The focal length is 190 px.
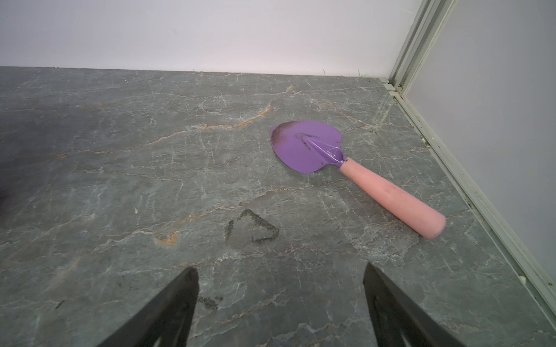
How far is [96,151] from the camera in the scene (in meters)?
0.235

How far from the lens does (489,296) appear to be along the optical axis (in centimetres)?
15.9

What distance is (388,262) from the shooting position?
171 mm

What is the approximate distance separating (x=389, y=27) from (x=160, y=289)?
1.612 feet

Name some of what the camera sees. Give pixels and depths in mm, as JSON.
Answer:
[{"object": "purple shovel", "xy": [305, 145], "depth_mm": 222}]

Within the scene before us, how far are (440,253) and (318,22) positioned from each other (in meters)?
0.371

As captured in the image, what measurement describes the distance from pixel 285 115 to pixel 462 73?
267 millimetres

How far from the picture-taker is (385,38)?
0.374 metres

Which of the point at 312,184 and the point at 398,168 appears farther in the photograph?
the point at 398,168

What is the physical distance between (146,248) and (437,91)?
450 millimetres

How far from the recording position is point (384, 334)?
0.080m

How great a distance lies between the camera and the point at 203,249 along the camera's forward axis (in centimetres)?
17.1

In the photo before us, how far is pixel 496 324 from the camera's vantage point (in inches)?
5.78

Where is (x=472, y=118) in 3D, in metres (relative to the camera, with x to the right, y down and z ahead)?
(0.258, -0.062, 0.263)

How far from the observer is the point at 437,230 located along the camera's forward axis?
0.170 metres

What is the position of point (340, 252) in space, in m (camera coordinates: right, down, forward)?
(0.053, 0.071, 0.175)

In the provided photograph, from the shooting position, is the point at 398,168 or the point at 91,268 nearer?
the point at 91,268

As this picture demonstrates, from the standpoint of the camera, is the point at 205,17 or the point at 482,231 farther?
the point at 205,17
